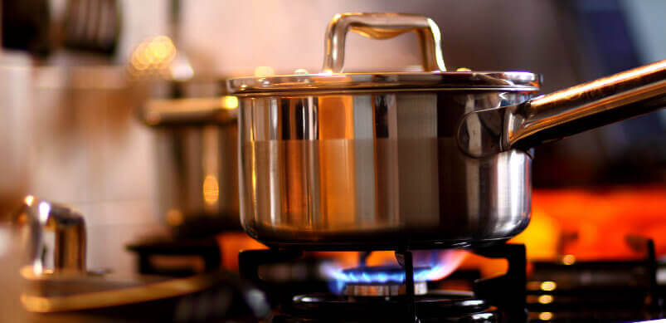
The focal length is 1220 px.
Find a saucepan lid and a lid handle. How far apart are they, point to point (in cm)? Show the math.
Saucepan lid: pixel (384, 80), depth ≈ 64.3 cm
Lid handle: pixel (381, 32), depth ≈ 70.0 cm
Gap in the image plane ≈ 3.1 cm
Depth gap = 70.0 − 64.3 = 5.7 cm
Distance = √(gap in the image plane² + depth gap²) = √(3.1² + 5.7²) = 6.5 cm
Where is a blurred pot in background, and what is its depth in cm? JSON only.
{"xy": [195, 155], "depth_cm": 112.7}
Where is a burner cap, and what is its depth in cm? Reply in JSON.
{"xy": [383, 289], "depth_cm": 69.8}
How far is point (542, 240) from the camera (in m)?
1.017
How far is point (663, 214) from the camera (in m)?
1.204
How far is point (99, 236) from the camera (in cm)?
134.6
